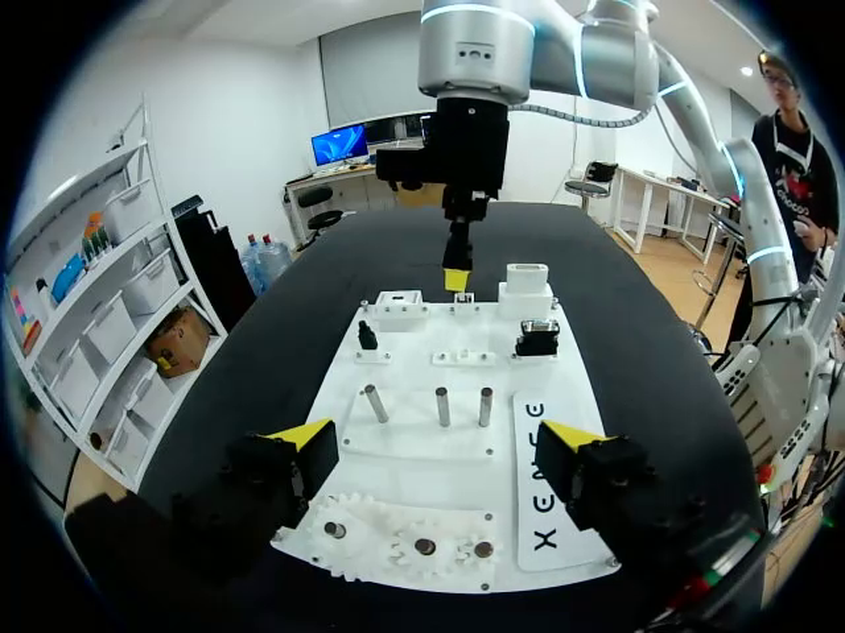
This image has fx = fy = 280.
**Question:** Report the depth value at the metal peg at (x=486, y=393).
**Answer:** 0.181 m

